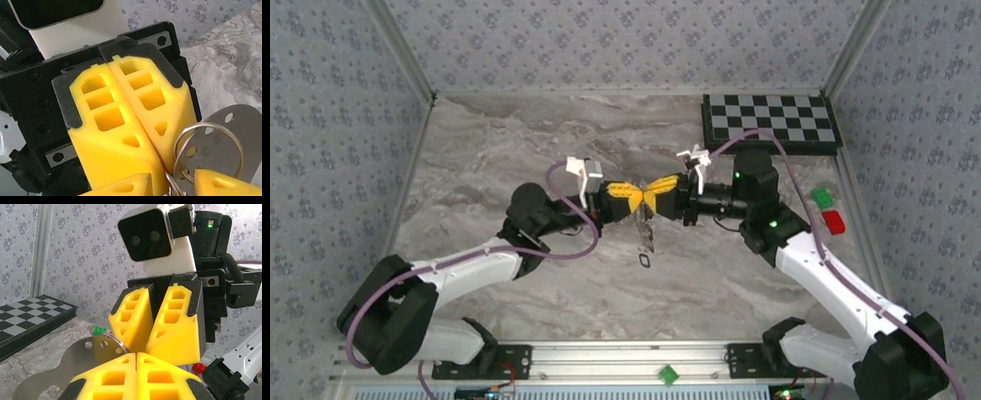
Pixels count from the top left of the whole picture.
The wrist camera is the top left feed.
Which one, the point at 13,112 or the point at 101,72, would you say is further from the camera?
the point at 13,112

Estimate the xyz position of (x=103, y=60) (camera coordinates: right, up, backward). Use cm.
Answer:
(-1.4, 1.9, -15.1)

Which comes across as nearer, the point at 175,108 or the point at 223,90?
the point at 175,108

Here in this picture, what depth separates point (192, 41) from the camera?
729 mm

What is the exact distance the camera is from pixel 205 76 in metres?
0.593

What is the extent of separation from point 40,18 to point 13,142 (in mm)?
330

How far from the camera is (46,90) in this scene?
15.6 centimetres

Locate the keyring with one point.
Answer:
(208, 145)

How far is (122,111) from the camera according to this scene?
11.3 centimetres

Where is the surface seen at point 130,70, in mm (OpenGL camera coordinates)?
(0, 13, -137)

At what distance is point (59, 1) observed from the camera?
14.2 cm

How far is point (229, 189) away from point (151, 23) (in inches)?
27.44

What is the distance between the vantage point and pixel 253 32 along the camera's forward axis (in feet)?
2.018

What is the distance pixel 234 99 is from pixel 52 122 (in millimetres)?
405

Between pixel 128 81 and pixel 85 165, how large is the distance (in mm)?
38

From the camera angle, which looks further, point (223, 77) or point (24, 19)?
point (223, 77)

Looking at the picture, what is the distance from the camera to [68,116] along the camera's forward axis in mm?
116

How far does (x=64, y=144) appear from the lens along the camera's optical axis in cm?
17.5
